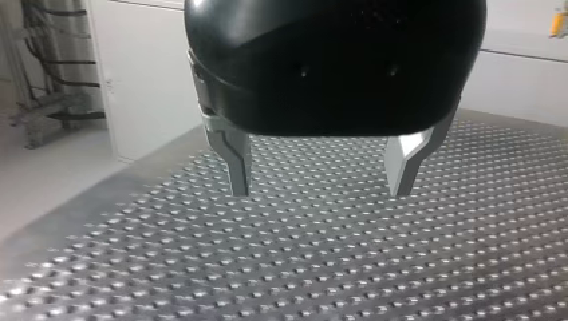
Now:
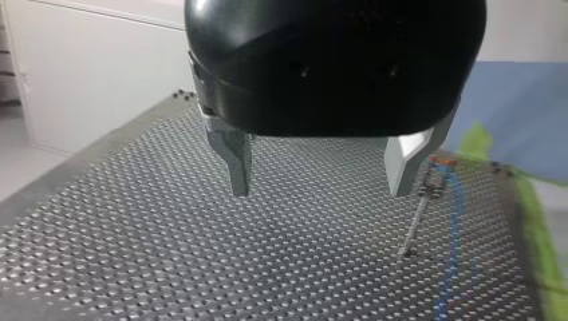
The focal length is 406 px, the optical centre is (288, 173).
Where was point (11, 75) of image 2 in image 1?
[96, 86]
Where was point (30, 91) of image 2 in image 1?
[113, 100]
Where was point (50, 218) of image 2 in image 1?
[130, 225]
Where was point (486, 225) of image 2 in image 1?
out of view
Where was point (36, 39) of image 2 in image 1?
[122, 43]
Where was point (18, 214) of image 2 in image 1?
[84, 218]
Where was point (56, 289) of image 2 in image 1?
out of view
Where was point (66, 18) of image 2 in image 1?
[152, 17]
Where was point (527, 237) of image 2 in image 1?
out of view
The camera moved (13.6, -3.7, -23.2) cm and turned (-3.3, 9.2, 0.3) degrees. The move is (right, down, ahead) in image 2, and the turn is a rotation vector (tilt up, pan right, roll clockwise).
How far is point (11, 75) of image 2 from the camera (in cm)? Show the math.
In image 1: (96, 86)
Lens distortion: small
Without the rotation = (96, 86) rotated by (3.3, -9.2, -0.3) degrees = (4, 53)
Disparity in y = 53 − 75 = -22 px
Pixels from centre = 53 − 173 = -120 px
Depth = (focal length × move down − pixels from centre × move ahead) ÷ disparity = (406 × (-3.7) − (-120) × (-23.2)) ÷ (-22) = (-1502.2 − 2784) ÷ (-22) = -4286.2 ÷ (-22) = 194.8 cm
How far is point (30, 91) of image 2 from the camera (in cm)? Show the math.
In image 1: (113, 100)
Lens distortion: small
Without the rotation = (113, 100) rotated by (3.3, -9.2, -0.3) degrees = (26, 69)
Disparity in y = 69 − 91 = -22 px
Pixels from centre = 69 − 173 = -104 px
Depth = (focal length × move down − pixels from centre × move ahead) ÷ disparity = (406 × (-3.7) − (-104) × (-23.2)) ÷ (-22) = (-1502.2 − 2412.8) ÷ (-22) = -3915 ÷ (-22) = 178.0 cm
